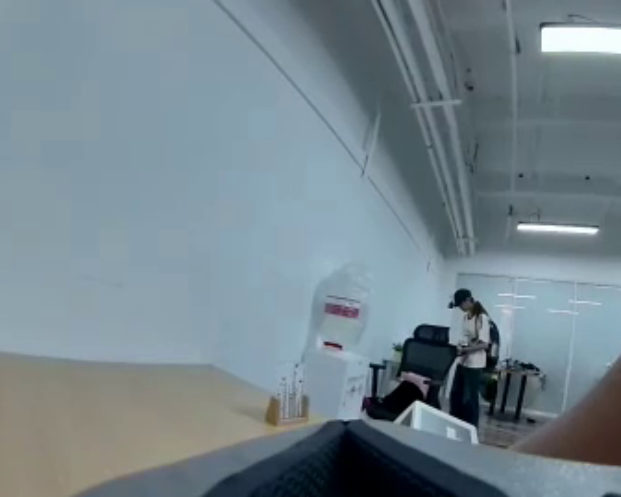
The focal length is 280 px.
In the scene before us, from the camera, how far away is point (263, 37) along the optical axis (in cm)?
122.9

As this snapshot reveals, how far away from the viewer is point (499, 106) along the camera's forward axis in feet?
9.320

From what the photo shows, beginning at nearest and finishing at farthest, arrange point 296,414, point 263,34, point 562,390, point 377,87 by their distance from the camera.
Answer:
point 296,414 < point 263,34 < point 377,87 < point 562,390

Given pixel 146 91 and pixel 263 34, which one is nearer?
pixel 146 91

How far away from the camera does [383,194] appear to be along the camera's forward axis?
2.448m

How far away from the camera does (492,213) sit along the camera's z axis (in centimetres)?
467.5

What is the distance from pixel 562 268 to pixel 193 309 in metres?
5.619

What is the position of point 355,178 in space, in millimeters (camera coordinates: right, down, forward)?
(322, -515, 2004)

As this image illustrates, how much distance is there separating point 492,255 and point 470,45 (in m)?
3.646

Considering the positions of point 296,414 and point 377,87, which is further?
point 377,87

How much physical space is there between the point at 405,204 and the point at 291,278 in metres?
2.005

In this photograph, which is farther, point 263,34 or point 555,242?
point 555,242

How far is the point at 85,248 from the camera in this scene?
70.3 cm

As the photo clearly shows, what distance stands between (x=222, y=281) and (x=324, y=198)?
0.847m

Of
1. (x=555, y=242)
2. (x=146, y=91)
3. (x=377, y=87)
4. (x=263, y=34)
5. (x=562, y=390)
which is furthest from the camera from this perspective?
(x=555, y=242)

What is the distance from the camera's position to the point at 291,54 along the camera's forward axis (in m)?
1.397

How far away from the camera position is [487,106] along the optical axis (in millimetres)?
2941

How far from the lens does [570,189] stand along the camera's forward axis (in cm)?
334.4

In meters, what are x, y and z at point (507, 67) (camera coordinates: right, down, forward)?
(1.987, -1.988, 2.312)

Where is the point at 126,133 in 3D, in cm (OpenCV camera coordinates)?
(-57.5, -36.9, 79.0)

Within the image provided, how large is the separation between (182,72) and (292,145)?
2.131ft

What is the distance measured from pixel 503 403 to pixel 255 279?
15.435 ft

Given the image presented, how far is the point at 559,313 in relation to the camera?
11.918 feet
